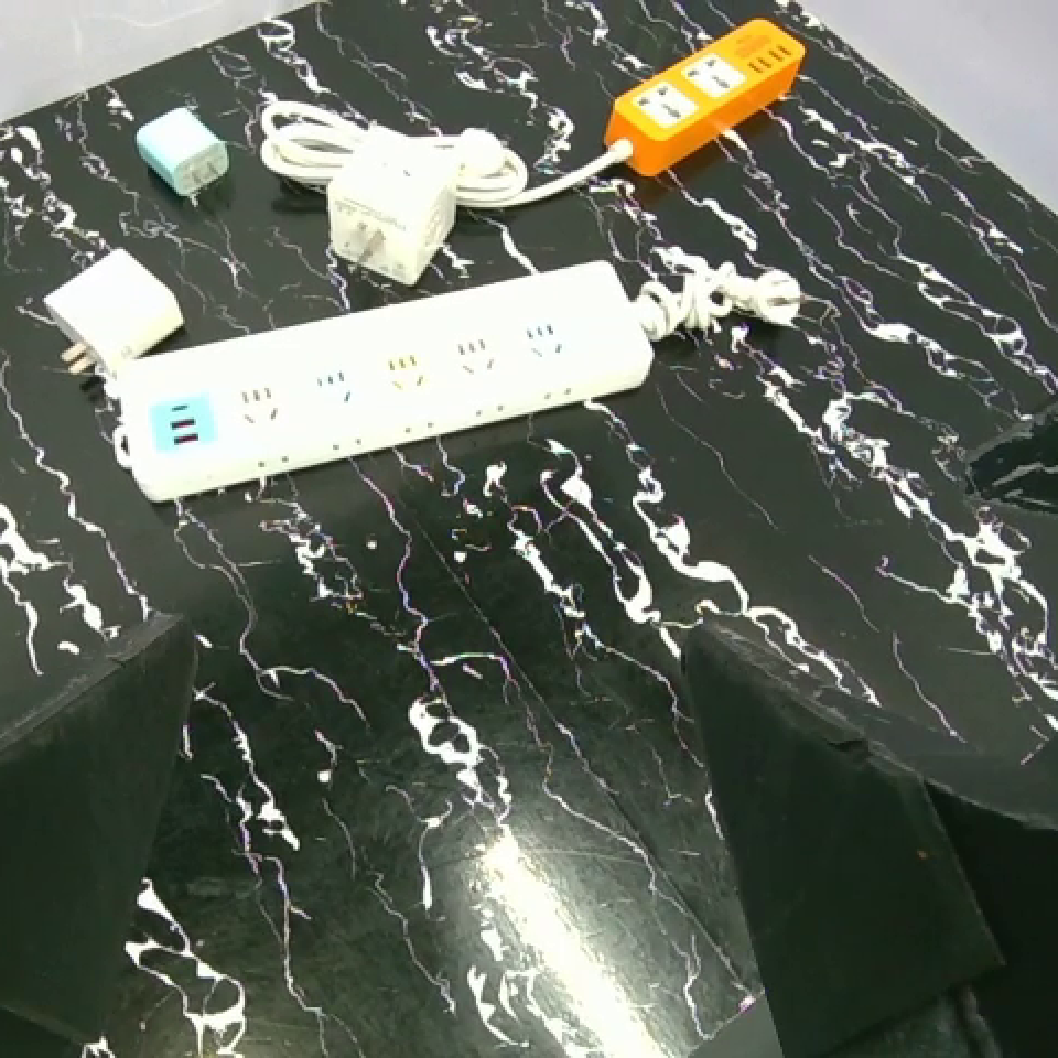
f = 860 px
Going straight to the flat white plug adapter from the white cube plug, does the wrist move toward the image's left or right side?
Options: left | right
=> left
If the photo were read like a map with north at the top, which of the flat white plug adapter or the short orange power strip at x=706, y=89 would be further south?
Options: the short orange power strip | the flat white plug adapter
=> the flat white plug adapter
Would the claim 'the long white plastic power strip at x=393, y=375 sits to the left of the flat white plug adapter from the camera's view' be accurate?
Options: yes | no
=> no
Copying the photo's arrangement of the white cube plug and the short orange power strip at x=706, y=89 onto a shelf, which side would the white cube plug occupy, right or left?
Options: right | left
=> left
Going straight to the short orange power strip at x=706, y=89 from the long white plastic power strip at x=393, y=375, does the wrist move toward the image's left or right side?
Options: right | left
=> right
